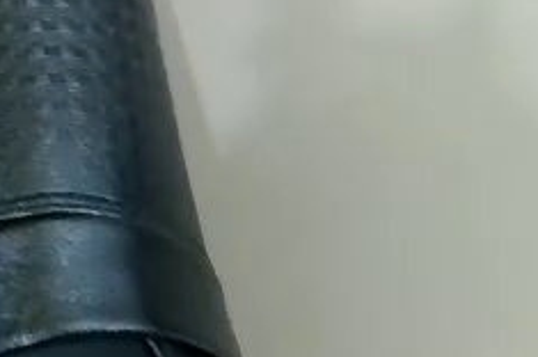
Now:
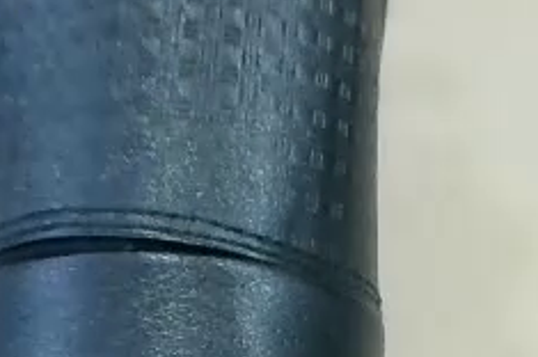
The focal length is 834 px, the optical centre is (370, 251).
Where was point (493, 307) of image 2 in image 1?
out of view
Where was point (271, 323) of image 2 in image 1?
moved
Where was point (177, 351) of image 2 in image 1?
moved
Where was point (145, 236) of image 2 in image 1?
moved
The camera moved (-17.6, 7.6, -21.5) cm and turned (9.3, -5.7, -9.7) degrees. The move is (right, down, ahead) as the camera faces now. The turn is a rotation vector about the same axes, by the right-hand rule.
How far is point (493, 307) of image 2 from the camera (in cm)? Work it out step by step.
Match in image 1: out of view, so can't triangulate
Depth: about 43.9 cm
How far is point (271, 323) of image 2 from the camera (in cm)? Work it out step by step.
Match in image 1: it moved, so can't triangulate
Depth: about 10.6 cm
